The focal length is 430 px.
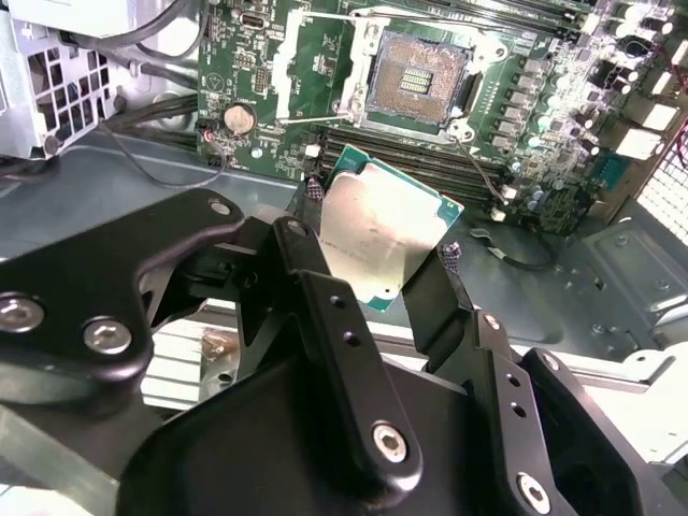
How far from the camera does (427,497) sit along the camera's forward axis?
0.066 meters

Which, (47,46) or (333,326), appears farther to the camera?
(47,46)

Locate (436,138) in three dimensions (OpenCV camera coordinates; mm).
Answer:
(67, -83, 303)

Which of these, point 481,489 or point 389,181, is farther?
point 389,181

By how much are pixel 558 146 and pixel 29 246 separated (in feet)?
1.104

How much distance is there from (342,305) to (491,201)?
0.266 metres

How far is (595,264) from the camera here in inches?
10.94

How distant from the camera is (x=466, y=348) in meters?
0.114

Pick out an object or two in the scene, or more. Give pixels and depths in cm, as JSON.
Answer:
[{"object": "socket", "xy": [414, 75], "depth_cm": 27.8}, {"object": "cpu", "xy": [376, 241], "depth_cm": 15.4}]

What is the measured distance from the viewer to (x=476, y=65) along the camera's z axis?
27.2 centimetres

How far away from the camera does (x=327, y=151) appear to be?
0.308m

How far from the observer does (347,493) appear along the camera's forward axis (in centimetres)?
6.0

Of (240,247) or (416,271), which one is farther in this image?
(416,271)

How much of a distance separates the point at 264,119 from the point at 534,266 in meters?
0.217

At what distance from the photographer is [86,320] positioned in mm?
63

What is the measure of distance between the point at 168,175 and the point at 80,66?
8.2 cm

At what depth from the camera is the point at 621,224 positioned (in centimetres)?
28.6

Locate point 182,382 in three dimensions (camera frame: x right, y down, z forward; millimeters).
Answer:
(-189, 150, 500)
